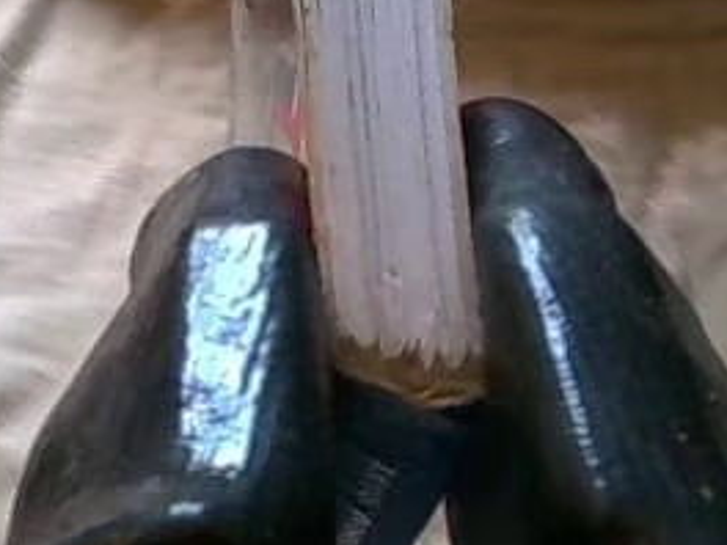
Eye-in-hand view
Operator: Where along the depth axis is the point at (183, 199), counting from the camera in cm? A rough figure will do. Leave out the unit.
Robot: 8
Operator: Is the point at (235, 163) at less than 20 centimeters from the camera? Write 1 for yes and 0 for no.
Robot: 1
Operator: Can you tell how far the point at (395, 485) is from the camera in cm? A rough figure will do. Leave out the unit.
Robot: 7
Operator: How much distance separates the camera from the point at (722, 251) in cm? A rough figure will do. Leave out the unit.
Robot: 52
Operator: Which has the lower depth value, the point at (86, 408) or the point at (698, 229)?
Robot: point at (86, 408)
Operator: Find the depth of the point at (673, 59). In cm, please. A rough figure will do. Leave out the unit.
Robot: 60
